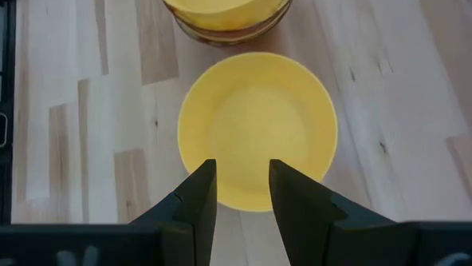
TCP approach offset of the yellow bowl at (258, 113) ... 133 millimeters
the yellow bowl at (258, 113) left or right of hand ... right
